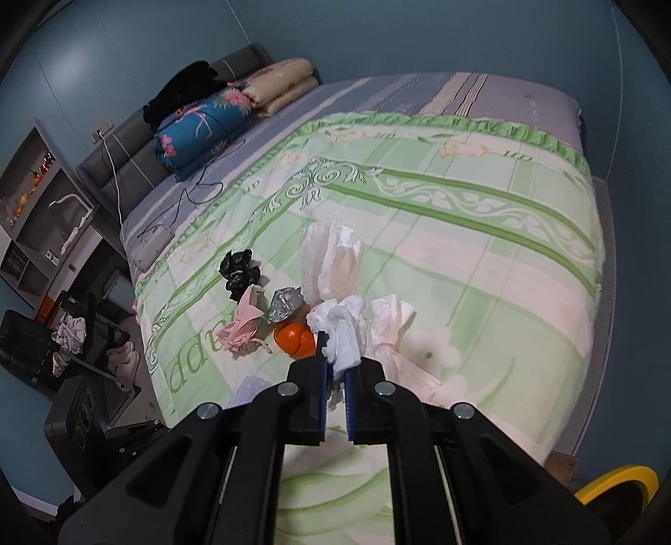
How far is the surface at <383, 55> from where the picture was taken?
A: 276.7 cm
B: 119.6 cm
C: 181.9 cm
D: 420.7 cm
B: 119.6 cm
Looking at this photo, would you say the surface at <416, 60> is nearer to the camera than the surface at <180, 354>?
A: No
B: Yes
A: No
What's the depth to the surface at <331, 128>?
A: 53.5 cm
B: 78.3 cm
B: 78.3 cm
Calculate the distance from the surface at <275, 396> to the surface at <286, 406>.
0.5 cm
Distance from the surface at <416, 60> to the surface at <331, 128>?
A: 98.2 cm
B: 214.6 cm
A: 98.2 cm
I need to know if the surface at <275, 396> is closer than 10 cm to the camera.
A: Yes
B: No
A: Yes
